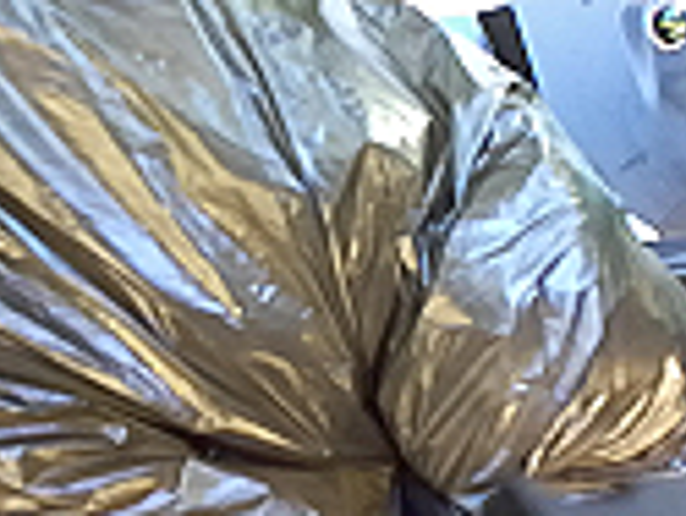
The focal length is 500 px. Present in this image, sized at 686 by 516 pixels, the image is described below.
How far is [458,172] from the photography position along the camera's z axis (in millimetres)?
131

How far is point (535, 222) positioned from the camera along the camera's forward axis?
125mm

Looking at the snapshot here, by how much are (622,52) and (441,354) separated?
556 mm

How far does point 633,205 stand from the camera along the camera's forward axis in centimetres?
54.8

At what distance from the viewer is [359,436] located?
0.13 metres

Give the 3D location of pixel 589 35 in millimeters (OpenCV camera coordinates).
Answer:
(261, -235, 522)

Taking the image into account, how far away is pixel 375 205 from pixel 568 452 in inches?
2.97

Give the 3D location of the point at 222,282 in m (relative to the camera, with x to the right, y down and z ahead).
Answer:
(-0.030, 0.006, 0.124)

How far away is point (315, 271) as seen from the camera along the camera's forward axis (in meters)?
0.12

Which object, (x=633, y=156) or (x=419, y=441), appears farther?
(x=633, y=156)

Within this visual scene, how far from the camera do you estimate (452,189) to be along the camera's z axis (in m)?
0.13

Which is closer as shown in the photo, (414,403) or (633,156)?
(414,403)

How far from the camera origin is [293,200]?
125 millimetres

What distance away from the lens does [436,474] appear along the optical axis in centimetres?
12.4

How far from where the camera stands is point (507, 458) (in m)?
0.12

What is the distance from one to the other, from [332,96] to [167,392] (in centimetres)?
8.8

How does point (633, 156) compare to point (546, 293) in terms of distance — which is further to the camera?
point (633, 156)

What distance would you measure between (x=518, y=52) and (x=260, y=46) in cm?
45.0

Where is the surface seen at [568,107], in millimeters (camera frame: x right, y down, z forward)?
(235, -158, 516)
